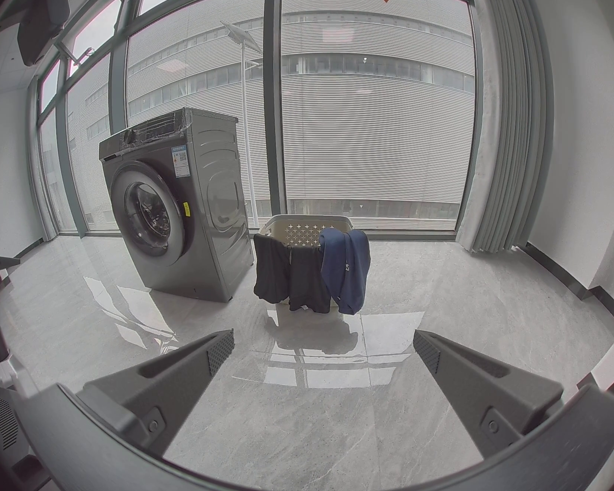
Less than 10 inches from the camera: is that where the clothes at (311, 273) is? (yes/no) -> no
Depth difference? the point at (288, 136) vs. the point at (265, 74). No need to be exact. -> approximately 13 inches
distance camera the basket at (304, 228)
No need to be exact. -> approximately 37 inches
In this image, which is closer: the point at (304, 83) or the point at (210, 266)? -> the point at (210, 266)
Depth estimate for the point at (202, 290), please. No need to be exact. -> approximately 34 inches
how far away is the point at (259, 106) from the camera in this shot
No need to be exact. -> approximately 43 inches
